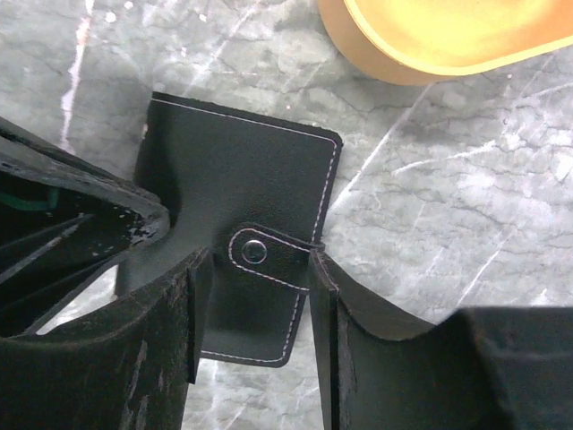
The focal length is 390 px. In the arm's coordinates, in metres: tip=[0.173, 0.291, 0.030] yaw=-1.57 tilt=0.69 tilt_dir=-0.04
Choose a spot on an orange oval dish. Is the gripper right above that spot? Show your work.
Orange oval dish: pixel (416, 42)
Where the gripper would land: (259, 257)
Error right in the image ≈ 0.063 m
Error up in the image ≈ 0.084 m
Image right, in the arm's axes = (cos(yaw), sin(yaw)) = (cos(-1.57), sin(-1.57)) = (0.001, -1.000)
Image up, in the arm's axes = (-sin(yaw), cos(yaw)) = (1.000, 0.001)
Move = error right · image right + error up · image up = 0.063 · (0.001, -1.000) + 0.084 · (1.000, 0.001) = (0.084, -0.063) m
Goal = tip + move = (0.173, 0.291) + (0.084, -0.063) = (0.257, 0.228) m
Distance to move = √(0.084² + (-0.063)²) = 0.105 m
Lined up (within 0.02 m)? 0.105 ≥ 0.02, so no
